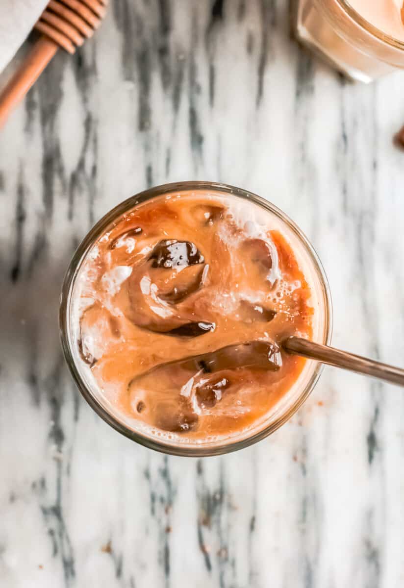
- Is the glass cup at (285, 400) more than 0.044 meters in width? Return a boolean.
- True
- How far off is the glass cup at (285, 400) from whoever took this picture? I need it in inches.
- About 12.8 inches.
